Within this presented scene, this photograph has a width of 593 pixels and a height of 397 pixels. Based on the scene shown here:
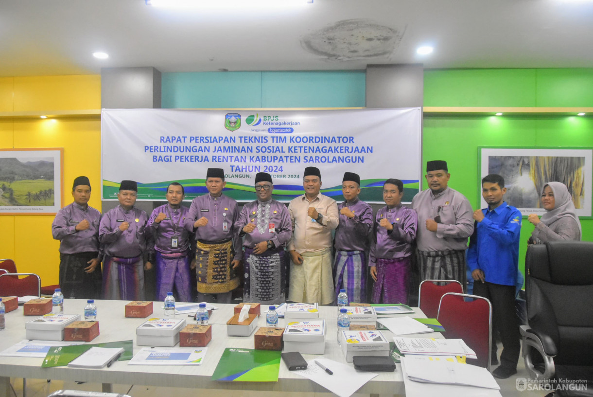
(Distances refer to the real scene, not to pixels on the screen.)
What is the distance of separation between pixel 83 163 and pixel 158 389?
10.9ft

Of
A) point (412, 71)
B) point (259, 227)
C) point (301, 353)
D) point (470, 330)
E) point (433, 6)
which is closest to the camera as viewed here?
point (301, 353)

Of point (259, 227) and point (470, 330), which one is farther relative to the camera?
point (259, 227)

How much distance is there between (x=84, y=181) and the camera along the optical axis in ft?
12.8

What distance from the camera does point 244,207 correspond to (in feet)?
12.7

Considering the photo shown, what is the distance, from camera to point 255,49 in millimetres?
4035

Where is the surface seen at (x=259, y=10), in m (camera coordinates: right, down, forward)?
(-0.32, -1.62, 3.18)

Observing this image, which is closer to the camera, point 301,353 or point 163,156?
point 301,353

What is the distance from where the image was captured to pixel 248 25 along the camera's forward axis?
3.47 meters

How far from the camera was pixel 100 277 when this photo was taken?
4.08 metres

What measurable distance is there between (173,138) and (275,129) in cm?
126

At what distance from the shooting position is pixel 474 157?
4.56 meters

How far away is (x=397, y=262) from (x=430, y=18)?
2.27 meters

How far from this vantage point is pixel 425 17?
10.9 ft

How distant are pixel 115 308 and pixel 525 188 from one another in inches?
179

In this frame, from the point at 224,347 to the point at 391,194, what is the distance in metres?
2.35

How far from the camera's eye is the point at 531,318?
7.42 feet

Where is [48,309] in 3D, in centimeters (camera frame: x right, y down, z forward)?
(-159, 71, 236)

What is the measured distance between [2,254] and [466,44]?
638 cm

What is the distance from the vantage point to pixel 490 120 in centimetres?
455

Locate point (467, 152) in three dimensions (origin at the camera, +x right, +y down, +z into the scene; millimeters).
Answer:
(2128, -577, 4566)

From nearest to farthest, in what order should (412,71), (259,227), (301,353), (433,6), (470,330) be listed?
(301,353) → (470,330) → (433,6) → (259,227) → (412,71)

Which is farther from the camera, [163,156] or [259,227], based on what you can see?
[163,156]
